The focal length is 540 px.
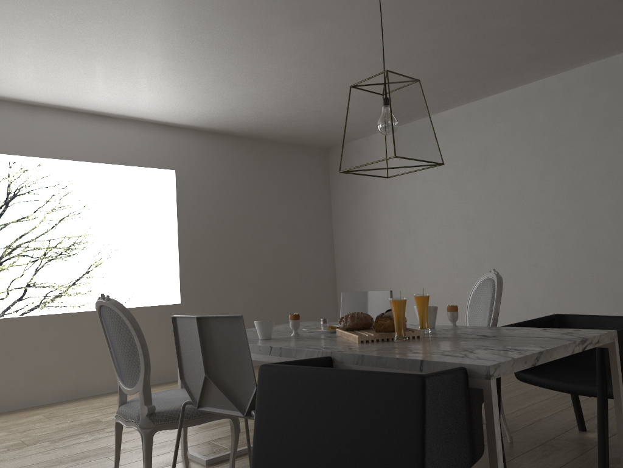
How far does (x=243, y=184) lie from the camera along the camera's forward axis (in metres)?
5.62

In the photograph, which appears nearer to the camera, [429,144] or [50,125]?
[429,144]

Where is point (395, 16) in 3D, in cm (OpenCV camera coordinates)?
(51, -130, 324)

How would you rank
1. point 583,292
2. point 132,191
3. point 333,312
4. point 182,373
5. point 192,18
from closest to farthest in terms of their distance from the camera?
point 182,373 < point 192,18 < point 583,292 < point 132,191 < point 333,312

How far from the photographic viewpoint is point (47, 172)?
4769mm

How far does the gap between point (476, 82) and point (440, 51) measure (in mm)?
816

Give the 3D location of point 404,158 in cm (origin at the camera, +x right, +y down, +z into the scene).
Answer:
(35, -29, 203)

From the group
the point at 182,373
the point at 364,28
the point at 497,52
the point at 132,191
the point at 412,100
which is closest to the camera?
the point at 182,373

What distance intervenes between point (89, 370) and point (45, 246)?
1153 mm

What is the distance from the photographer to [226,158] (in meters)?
5.52

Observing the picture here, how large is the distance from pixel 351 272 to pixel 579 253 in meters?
2.54

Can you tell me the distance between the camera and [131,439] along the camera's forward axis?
3.06m

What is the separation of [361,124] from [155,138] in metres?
2.04

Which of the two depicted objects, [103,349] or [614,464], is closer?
[614,464]

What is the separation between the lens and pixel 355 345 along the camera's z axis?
202 cm

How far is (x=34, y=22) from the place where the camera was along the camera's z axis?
3053mm

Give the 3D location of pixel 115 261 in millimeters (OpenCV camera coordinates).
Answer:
(-1847, 261, 5078)

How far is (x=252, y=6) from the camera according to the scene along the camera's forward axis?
9.91 ft

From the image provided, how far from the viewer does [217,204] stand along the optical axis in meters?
5.39

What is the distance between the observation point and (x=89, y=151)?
15.2 feet

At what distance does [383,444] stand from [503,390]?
8.77ft

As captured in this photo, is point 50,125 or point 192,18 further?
point 50,125

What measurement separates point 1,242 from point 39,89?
4.38 ft
